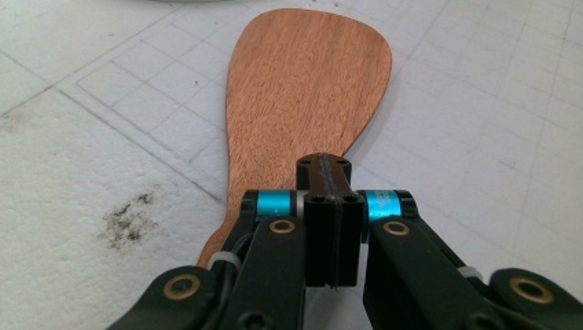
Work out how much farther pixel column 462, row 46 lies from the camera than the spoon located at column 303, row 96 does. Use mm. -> 49 mm more distance.
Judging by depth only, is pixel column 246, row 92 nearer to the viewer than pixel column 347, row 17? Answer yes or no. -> Yes
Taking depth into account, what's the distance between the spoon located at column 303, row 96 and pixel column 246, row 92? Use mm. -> Roughly 23 mm.
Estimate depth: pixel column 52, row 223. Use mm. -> About 99 mm.
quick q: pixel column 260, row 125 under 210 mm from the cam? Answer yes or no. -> Yes
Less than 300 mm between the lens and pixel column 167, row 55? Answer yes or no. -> Yes
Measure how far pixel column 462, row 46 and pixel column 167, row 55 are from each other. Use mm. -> I get 162 mm.
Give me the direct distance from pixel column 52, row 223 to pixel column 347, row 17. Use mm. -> The distance is about 165 mm.
